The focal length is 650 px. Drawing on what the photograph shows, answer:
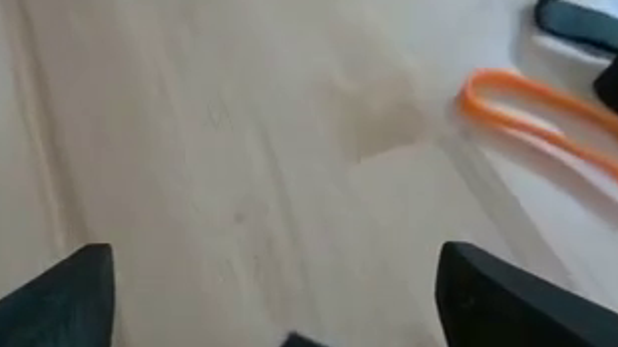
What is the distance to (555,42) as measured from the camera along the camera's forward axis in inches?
9.31

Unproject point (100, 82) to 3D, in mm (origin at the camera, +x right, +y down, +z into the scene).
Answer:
(-64, -28, 191)

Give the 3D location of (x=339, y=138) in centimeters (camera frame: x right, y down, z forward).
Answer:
(0.8, -1.0, 19.3)

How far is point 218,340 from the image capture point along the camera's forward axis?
0.490 feet

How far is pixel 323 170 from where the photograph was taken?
0.185 meters

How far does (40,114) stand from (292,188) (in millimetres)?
76

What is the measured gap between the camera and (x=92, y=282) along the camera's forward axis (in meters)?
0.086

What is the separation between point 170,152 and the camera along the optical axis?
7.06 inches

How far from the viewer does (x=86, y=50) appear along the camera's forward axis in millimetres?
198

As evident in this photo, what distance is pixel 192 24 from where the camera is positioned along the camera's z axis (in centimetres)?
21.3

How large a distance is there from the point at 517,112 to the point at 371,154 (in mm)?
53

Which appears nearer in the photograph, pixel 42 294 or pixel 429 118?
pixel 42 294

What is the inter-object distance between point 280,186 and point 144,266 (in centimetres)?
4.4

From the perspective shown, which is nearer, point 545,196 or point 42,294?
point 42,294

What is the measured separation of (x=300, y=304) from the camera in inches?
6.24

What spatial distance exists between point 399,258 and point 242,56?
0.083 m

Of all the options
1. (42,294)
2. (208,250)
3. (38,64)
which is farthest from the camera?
(38,64)

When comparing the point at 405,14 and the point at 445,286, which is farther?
the point at 405,14

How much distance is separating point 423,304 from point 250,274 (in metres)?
0.044

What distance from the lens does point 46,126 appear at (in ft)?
0.582

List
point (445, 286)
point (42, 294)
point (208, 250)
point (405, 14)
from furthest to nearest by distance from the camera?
point (405, 14)
point (208, 250)
point (445, 286)
point (42, 294)

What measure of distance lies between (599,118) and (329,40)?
0.087 meters

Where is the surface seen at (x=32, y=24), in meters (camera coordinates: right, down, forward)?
(-0.090, -0.049, 0.201)
